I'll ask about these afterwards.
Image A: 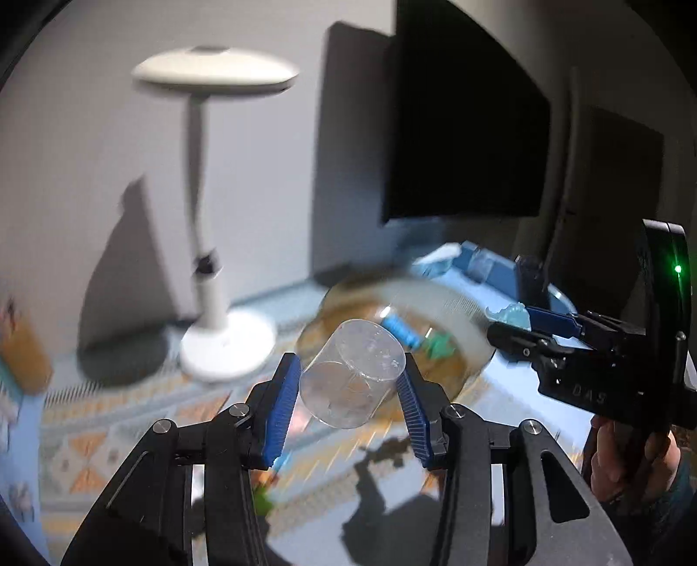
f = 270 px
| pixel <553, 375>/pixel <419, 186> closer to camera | pixel <553, 375> |
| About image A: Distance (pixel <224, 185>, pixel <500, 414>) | 21.0 in |
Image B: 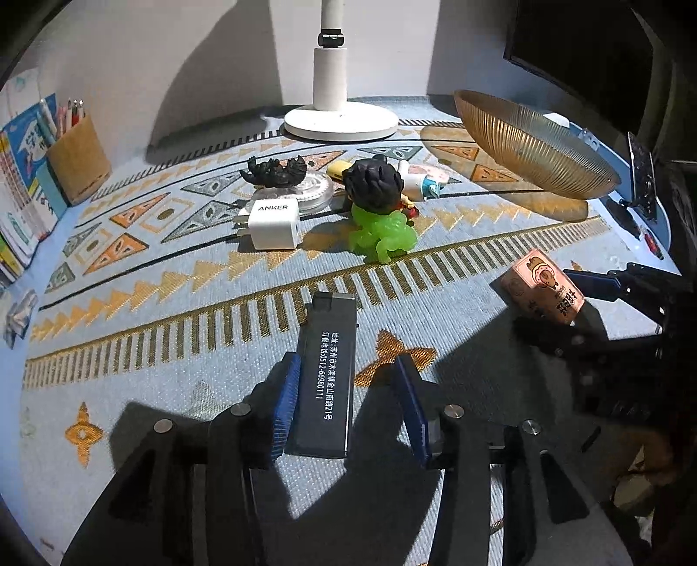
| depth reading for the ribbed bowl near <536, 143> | 7.0 in |
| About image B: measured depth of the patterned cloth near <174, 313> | 5.6 in |
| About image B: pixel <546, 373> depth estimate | 4.8 in |
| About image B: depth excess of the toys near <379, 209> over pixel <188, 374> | 1.1 in |
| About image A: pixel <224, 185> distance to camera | 14.5 in |
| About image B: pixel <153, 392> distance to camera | 4.4 in |
